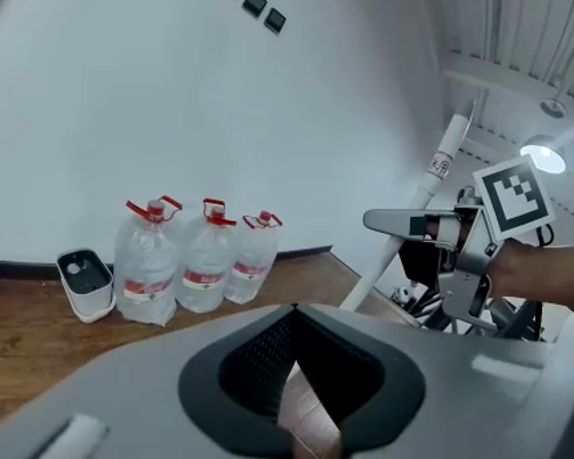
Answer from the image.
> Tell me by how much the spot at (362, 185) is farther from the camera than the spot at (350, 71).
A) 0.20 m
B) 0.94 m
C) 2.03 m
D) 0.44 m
B)
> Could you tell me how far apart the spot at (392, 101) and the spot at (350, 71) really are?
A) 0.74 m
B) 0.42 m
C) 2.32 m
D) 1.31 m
A)
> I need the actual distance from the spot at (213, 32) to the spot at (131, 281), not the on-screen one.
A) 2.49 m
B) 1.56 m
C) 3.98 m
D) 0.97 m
D)
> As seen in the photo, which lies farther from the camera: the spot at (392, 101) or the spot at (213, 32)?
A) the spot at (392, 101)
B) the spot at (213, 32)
A)
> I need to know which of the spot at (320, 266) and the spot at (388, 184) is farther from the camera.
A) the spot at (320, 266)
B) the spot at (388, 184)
B)
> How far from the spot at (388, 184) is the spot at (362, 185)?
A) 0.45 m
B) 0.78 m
B)
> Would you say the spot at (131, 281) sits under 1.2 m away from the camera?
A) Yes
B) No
A)
